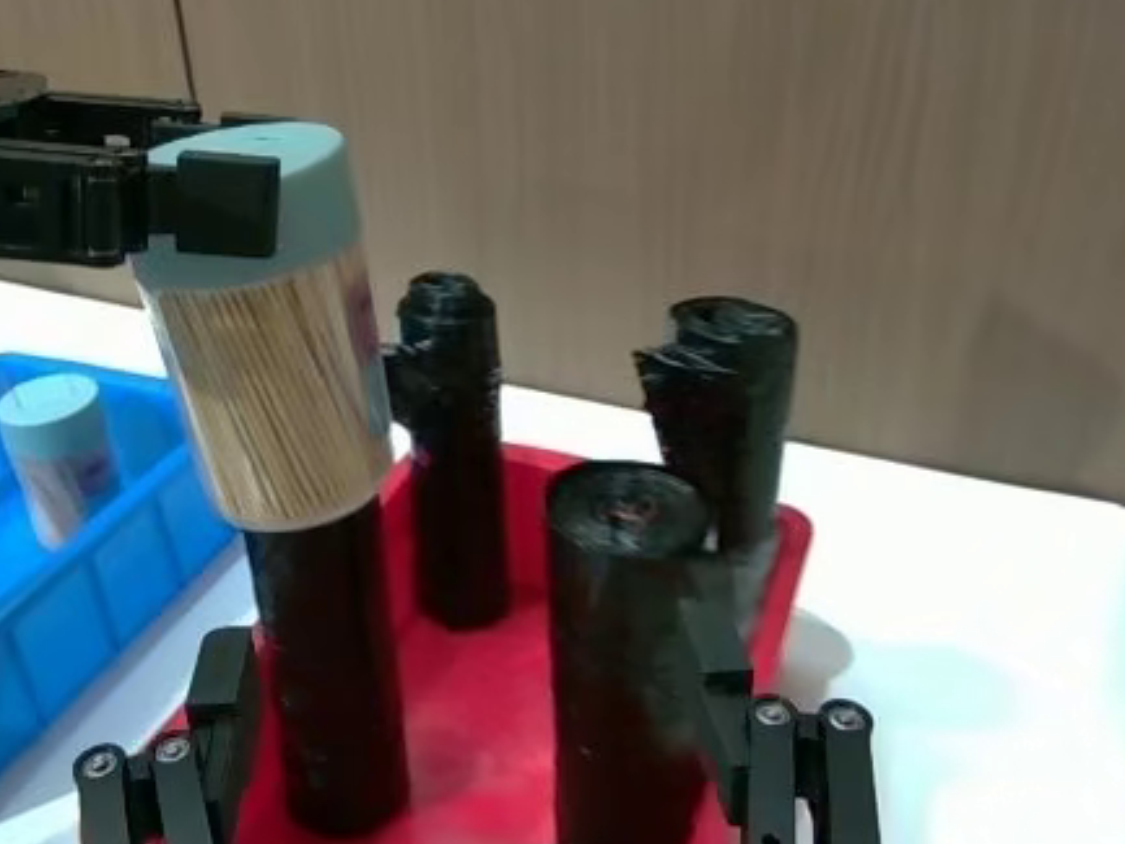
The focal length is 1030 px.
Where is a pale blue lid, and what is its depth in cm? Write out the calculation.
Position in the image: (50, 416)
Edges: (0, 426), (102, 408)
Apparent size = √((102 - 0)² + (426 - 408)²) = 104 px
Real size ≈ 4.8 cm
Distance = focal length · real size / apparent size = 1030 · 4.8 / 104 = 47.5 cm
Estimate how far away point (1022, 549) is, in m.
0.490
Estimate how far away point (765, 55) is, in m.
0.501
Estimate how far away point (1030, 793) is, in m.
0.371
